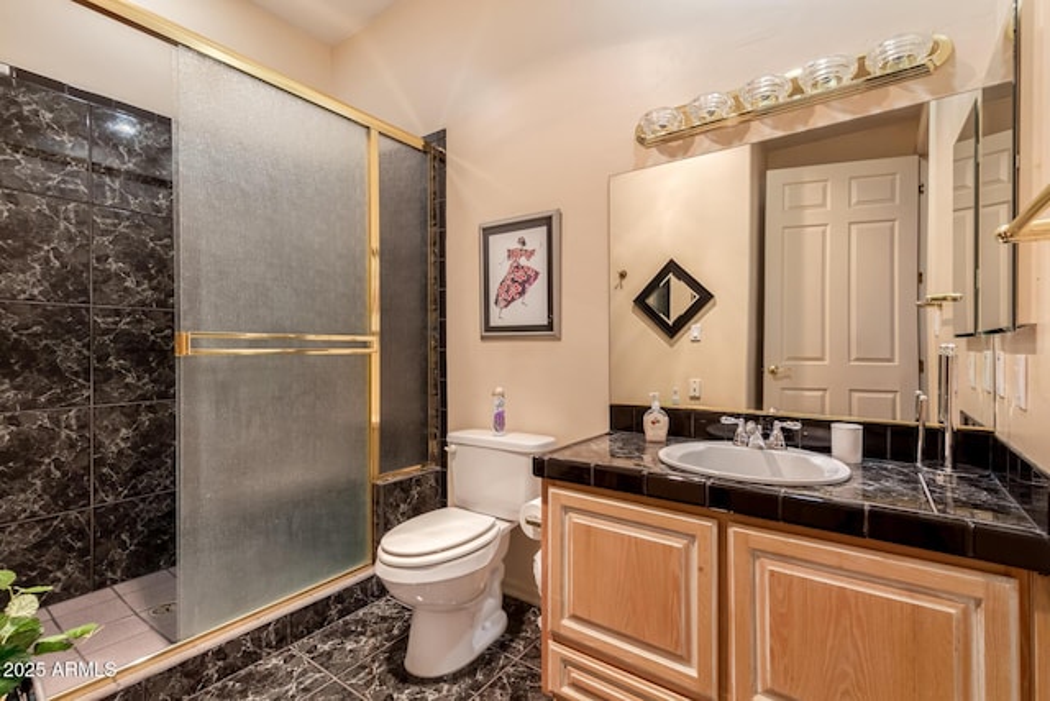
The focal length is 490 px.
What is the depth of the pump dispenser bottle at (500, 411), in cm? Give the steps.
Edges: (498, 387), (498, 434)
Real size ≈ 21.5 cm
Apparent size = 434 - 387 = 47 px
Depth = focal length * real size / apparent size = 490 * 21.5 / 47 = 224.1 cm
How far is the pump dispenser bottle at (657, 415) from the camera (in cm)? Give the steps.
Edges: (655, 392), (655, 443)
Real size ≈ 18.1 cm
Apparent size = 443 - 392 = 51 px
Depth = focal length * real size / apparent size = 490 * 18.1 / 51 = 173.9 cm
